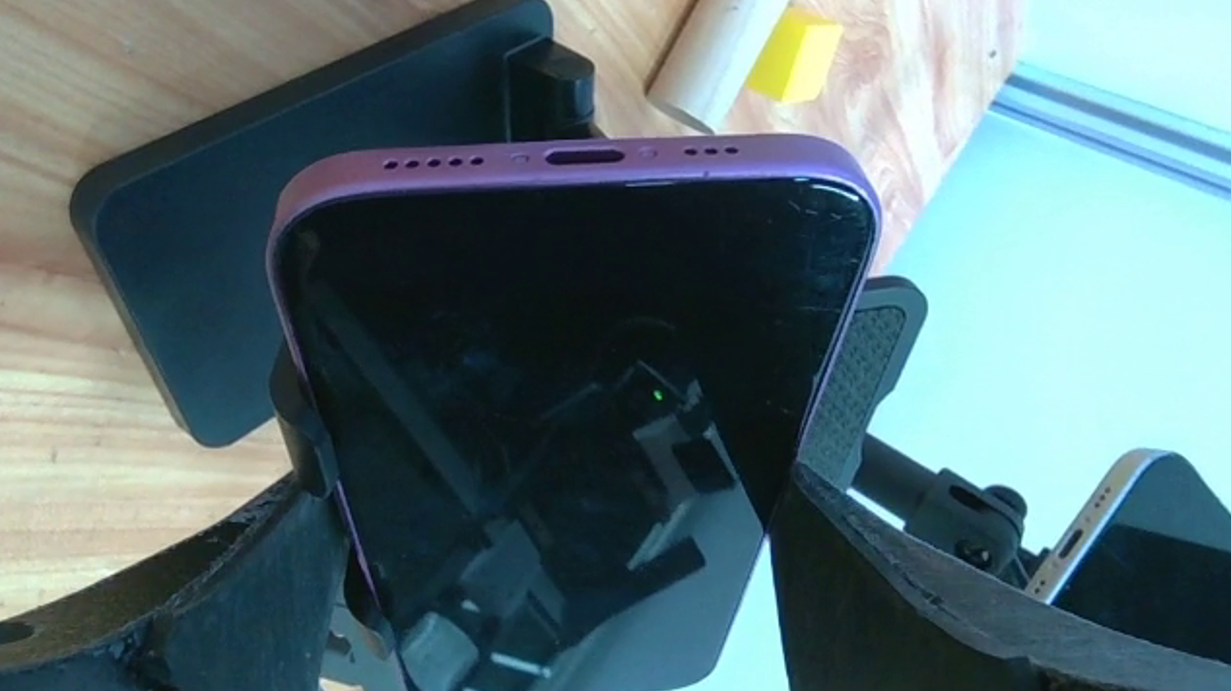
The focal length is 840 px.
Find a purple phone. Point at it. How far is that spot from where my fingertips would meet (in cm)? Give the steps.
Where the fingertips would meet: at (560, 479), depth ≈ 14.9 cm
Purple phone: at (567, 305), depth ≈ 10.5 cm
Ahead = object depth - fingertip depth = 10.5 - 14.9 = -4.4 cm
Right of the fingertips ≈ 0.1 cm
Down from the fingertips ≈ -2.7 cm
Total distance = sqrt(ahead^2 + right^2 + down^2) = sqrt((-4.4)^2 + 0.1^2 + (-2.7)^2) = 5.2 cm
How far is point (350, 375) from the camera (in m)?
0.11
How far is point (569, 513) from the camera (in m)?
0.13
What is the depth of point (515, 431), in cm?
11.9
